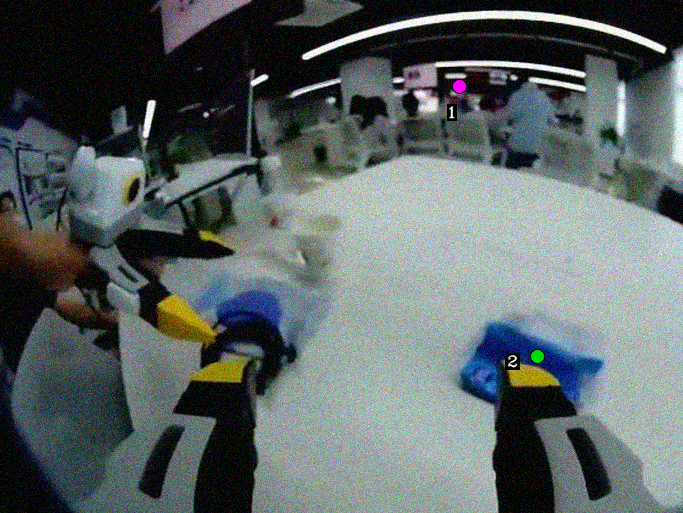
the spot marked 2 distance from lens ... 172 mm
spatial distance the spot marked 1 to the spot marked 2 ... 3911 mm
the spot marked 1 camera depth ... 2791 mm
